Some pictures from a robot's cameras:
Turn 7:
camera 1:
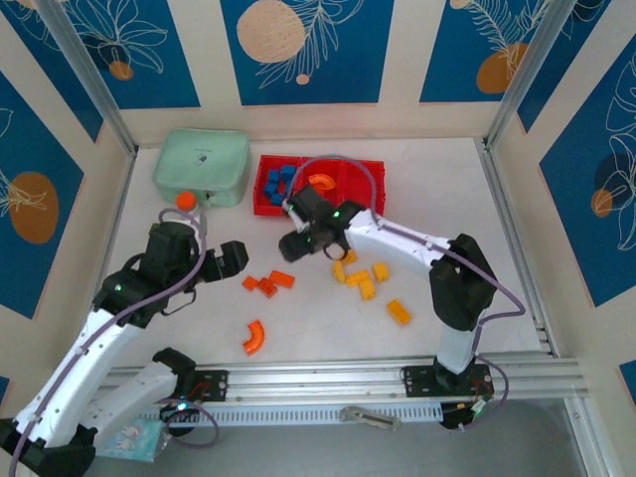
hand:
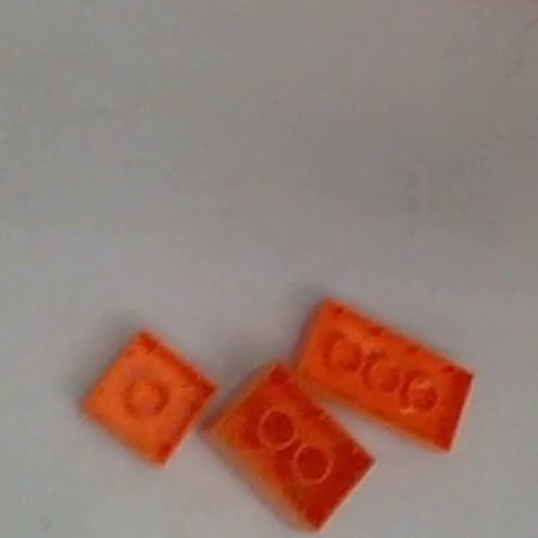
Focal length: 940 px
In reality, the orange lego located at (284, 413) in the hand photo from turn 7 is 1.3in wide.
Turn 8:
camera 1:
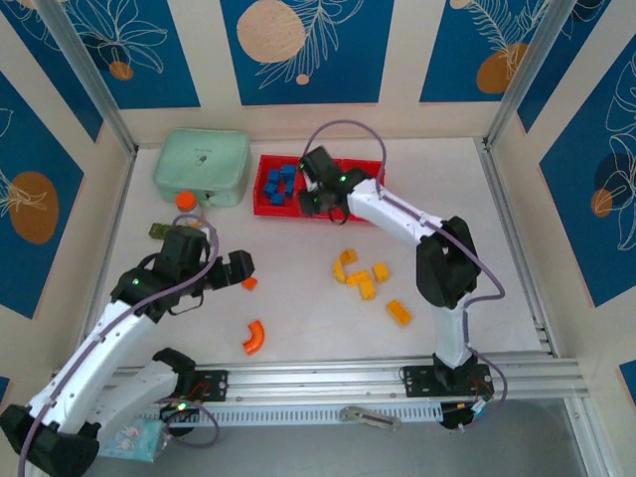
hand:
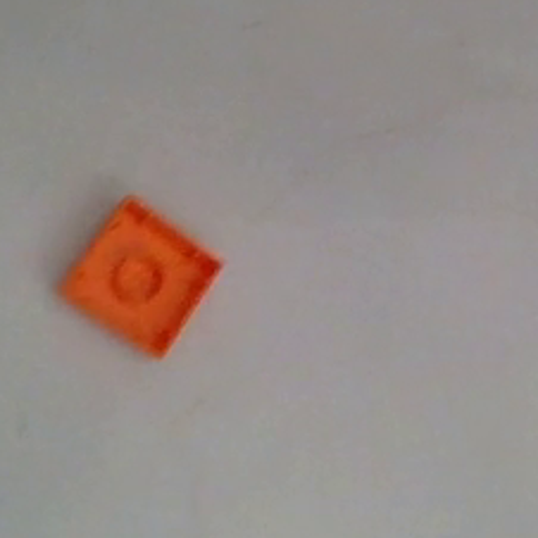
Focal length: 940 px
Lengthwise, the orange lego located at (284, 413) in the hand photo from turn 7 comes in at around 2.0in.
